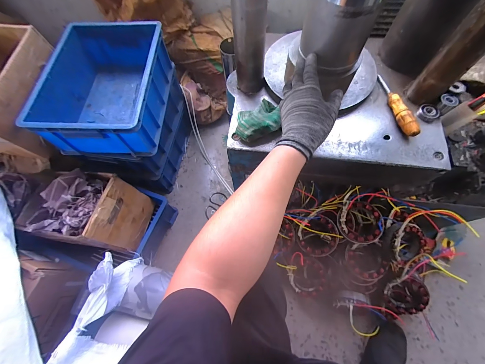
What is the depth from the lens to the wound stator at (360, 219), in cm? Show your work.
Edge pixels: (337, 222), (382, 222)
Actual size across the line of sight ≈ 12.7 cm
Apparent size = 382 - 337 = 45 px
Focal length ≈ 220 px
Depth = focal length · actual size / apparent size = 220 · 12.7 / 45 = 62.1 cm
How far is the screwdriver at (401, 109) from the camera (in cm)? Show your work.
Edge pixels: (377, 74), (416, 135)
Actual size across the line of sight ≈ 15.9 cm
Apparent size = √((416 - 377)² + (135 - 74)²) = 72 px
Depth = focal length · actual size / apparent size = 220 · 15.9 / 72 = 48.6 cm
